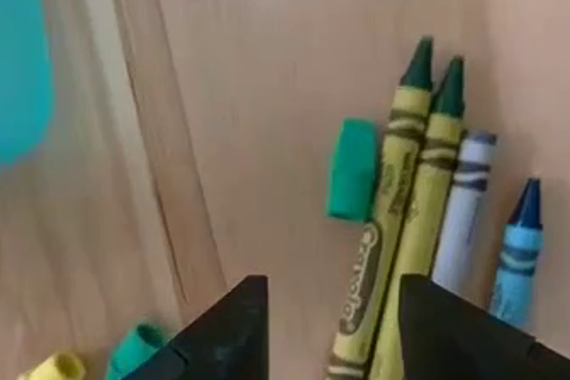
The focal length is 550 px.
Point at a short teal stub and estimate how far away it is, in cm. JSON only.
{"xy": [352, 168], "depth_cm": 13.2}
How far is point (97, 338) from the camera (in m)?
0.145
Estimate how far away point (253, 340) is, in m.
0.081
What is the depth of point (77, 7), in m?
0.138
